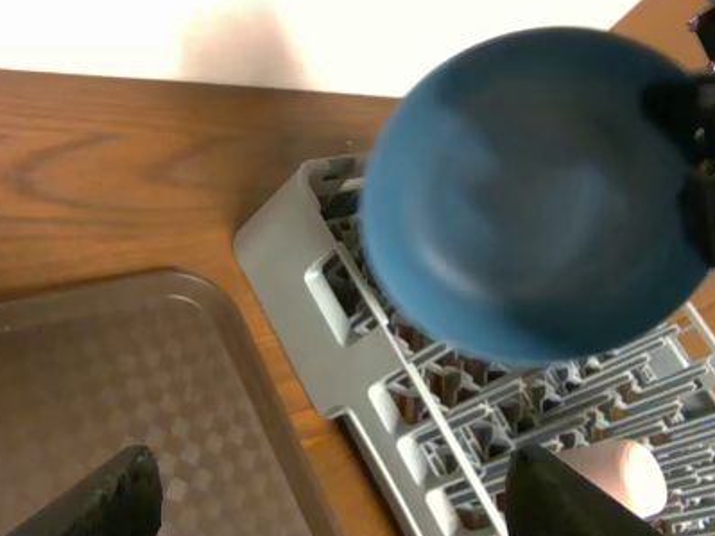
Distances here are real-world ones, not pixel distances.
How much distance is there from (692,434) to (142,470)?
0.73m

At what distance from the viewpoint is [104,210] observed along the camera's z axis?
0.43m

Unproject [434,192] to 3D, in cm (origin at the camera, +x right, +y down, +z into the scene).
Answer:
(4.6, -4.6, 35.5)

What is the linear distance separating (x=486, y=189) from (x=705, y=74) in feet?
0.40

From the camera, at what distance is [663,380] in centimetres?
69.2

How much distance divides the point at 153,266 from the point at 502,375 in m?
0.35

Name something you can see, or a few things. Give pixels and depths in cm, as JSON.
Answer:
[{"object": "plate", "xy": [536, 216], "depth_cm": 35.5}, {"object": "rack", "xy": [529, 414], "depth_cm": 57.7}]

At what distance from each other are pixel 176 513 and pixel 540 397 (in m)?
0.39

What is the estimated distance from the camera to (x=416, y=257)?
0.36m

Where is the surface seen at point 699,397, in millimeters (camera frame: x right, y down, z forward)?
(409, 155, 707)

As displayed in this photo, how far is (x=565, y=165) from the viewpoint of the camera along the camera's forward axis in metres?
0.34

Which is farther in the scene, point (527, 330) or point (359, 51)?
point (359, 51)

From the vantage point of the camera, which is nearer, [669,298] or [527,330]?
[669,298]

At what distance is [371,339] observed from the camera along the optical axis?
399 mm

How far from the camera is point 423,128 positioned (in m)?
0.34

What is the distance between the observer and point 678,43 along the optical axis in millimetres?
803

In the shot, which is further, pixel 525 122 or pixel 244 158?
pixel 244 158

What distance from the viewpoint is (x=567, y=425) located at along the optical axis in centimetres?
56.6
